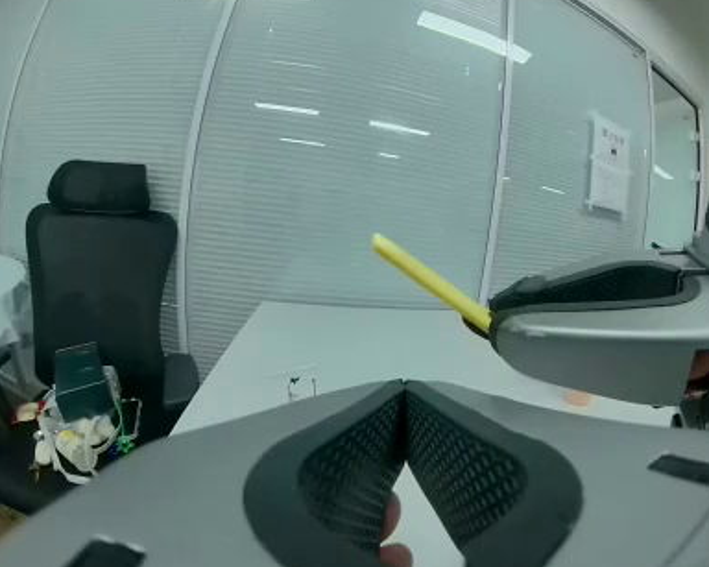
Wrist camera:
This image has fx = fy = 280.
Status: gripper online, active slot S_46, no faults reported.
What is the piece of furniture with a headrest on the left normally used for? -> It is a chair, normally used for sitting on.
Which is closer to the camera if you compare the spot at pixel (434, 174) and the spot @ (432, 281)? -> the spot @ (432, 281)
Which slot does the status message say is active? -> S_46
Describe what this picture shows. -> Two grey grippers are over a white table in an office-like room, one holding a thin yellow object, with a black chair piled with assorted items in front of a glass partition with blinds.
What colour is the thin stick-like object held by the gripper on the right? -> It is yellow.
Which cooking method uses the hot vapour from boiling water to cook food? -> Steaming
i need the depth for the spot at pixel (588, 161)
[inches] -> about 36.2 inches
